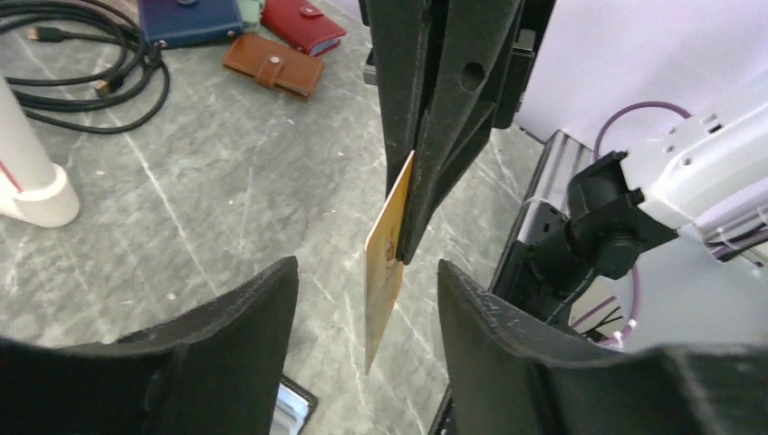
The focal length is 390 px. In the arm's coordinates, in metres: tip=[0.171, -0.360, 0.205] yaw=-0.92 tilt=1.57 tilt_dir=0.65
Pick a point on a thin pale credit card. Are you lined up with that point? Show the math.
Thin pale credit card: at (379, 246)
Spot straight below the gripper: (367, 265)
Gap right in the picture ≈ 0.000 m
Gap up in the picture ≈ -0.002 m
Picture right, in the arm's axes = (cos(yaw), sin(yaw)) = (cos(-0.92), sin(-0.92)) = (0.606, -0.796)
Picture up, in the arm's axes = (-sin(yaw), cos(yaw)) = (0.796, 0.606)
Move = gap right * picture right + gap up * picture up = 0.000 * (0.606, -0.796) + (-0.002) * (0.796, 0.606) = (-0.002, -0.001) m
New position = tip + move = (0.171, -0.360) + (-0.002, -0.001) = (0.169, -0.361) m
Distance to move = sqrt((-0.002)^2 + (-0.001)^2) = 0.002 m
Lined up (within 0.02 m)? 0.002 < 0.02, so yes
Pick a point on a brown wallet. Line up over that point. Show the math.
Brown wallet: at (283, 70)
Spot straight below the gripper: (367, 265)
Gap right in the picture ≈ -0.069 m
Gap up in the picture ≈ 0.337 m
Picture right, in the arm's axes = (cos(yaw), sin(yaw)) = (cos(-0.92), sin(-0.92)) = (0.606, -0.796)
Picture up, in the arm's axes = (-sin(yaw), cos(yaw)) = (0.796, 0.606)
Move = gap right * picture right + gap up * picture up = -0.069 * (0.606, -0.796) + 0.337 * (0.796, 0.606) = (0.226, 0.259) m
New position = tip + move = (0.171, -0.360) + (0.226, 0.259) = (0.397, -0.101) m
Distance to move = sqrt(0.226^2 + 0.259^2) = 0.344 m
Lined up already (within 0.02 m)? 0.344 >= 0.02, so no
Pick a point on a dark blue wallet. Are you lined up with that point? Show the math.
Dark blue wallet: at (182, 23)
Spot straight below the gripper: (367, 265)
Gap right in the picture ≈ -0.186 m
Gap up in the picture ≈ 0.354 m
Picture right, in the arm's axes = (cos(yaw), sin(yaw)) = (cos(-0.92), sin(-0.92)) = (0.606, -0.796)
Picture up, in the arm's axes = (-sin(yaw), cos(yaw)) = (0.796, 0.606)
Move = gap right * picture right + gap up * picture up = -0.186 * (0.606, -0.796) + 0.354 * (0.796, 0.606) = (0.169, 0.363) m
New position = tip + move = (0.171, -0.360) + (0.169, 0.363) = (0.340, 0.003) m
Distance to move = sqrt(0.169^2 + 0.363^2) = 0.400 m
Lined up (within 0.02 m)? 0.400 >= 0.02, so no
